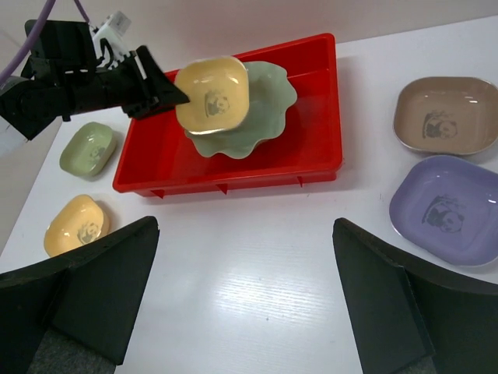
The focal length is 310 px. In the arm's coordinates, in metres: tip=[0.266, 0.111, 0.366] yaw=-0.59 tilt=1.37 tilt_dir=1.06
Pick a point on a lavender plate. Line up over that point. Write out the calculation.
Lavender plate: pixel (443, 208)
Spot straight below the gripper: (340, 304)
Gap right in the picture ~ 0.164 m
Gap up in the picture ~ 0.125 m
Picture right, in the arm's axes = (cos(yaw), sin(yaw)) = (cos(-0.59), sin(-0.59)) = (0.831, -0.556)
Picture up, in the arm's axes = (-sin(yaw), cos(yaw)) = (0.556, 0.831)
Move = gap right * picture right + gap up * picture up = 0.164 * (0.831, -0.556) + 0.125 * (0.556, 0.831) = (0.206, 0.013) m
New position = tip + move = (0.266, 0.111) + (0.206, 0.013) = (0.472, 0.124) m
Length of the move = sqrt(0.206**2 + 0.013**2) = 0.206 m
Already lined up (within 0.02 m)? 0.206 >= 0.02, so no
